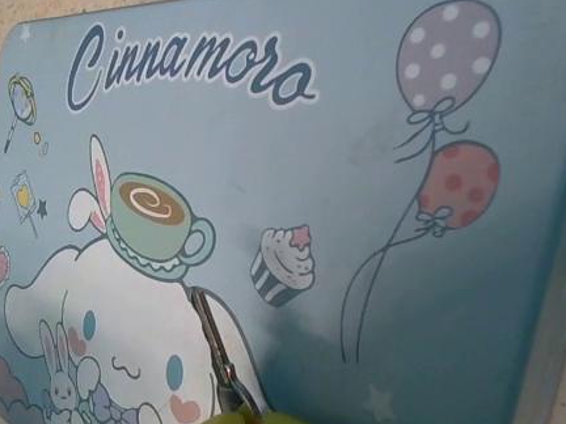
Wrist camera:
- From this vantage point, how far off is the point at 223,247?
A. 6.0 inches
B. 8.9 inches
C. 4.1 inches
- C
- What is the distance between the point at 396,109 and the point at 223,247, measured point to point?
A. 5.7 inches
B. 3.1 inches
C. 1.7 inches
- C
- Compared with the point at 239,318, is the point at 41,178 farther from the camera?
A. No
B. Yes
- B
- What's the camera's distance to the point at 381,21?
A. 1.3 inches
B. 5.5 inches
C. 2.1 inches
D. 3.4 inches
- D
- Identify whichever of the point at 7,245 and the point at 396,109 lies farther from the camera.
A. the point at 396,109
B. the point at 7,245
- B
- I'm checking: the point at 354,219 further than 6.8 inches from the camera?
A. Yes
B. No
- B
